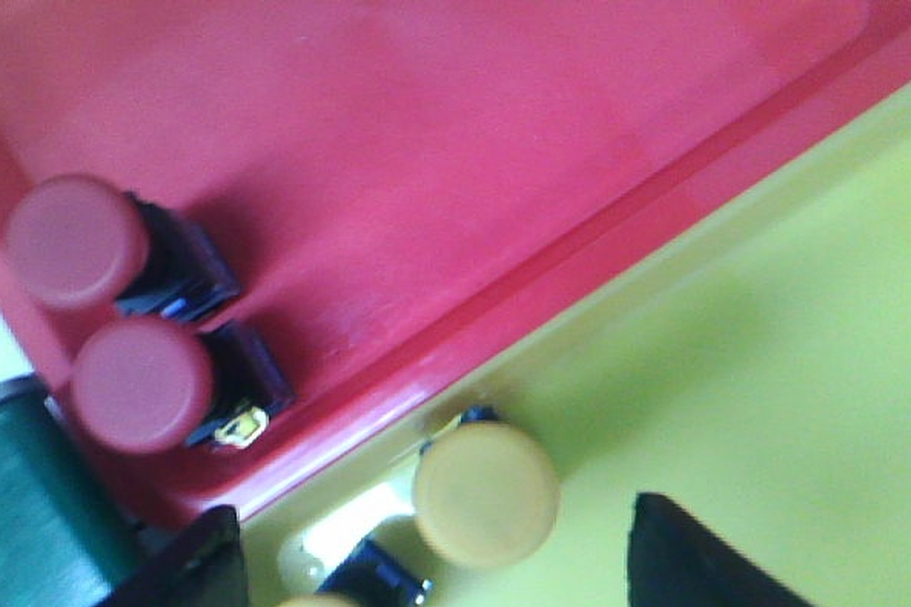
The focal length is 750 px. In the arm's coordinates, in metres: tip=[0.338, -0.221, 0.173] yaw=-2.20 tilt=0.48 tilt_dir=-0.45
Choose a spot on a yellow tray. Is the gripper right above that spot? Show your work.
Yellow tray: pixel (741, 377)
Going straight down, the gripper lands at: (476, 511)
Gap right in the picture: about 0.088 m
Gap up in the picture: about 0.038 m
Picture right, in the arm's axes = (cos(yaw), sin(yaw)) = (cos(-2.20), sin(-2.20)) = (-0.589, -0.808)
Picture up, in the arm's axes = (-sin(yaw), cos(yaw)) = (0.808, -0.589)
Move = gap right * picture right + gap up * picture up = 0.088 * (-0.589, -0.808) + 0.038 * (0.808, -0.589) = (-0.021, -0.093) m
Goal = tip + move = (0.338, -0.221) + (-0.021, -0.093) = (0.317, -0.314) m
Distance to move = sqrt((-0.021)^2 + (-0.093)^2) = 0.095 m
Lined up (within 0.02 m)? 0.095 >= 0.02, so no
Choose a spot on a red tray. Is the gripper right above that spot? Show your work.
Red tray: pixel (417, 177)
Going straight down, the gripper lands at: (476, 511)
Gap right in the picture: about -0.022 m
Gap up in the picture: about 0.113 m
Picture right, in the arm's axes = (cos(yaw), sin(yaw)) = (cos(-2.20), sin(-2.20)) = (-0.589, -0.808)
Picture up, in the arm's axes = (-sin(yaw), cos(yaw)) = (0.808, -0.589)
Move = gap right * picture right + gap up * picture up = -0.022 * (-0.589, -0.808) + 0.113 * (0.808, -0.589) = (0.104, -0.049) m
Goal = tip + move = (0.338, -0.221) + (0.104, -0.049) = (0.442, -0.270) m
Distance to move = sqrt(0.104^2 + (-0.049)^2) = 0.115 m
Lined up (within 0.02 m)? 0.115 >= 0.02, so no
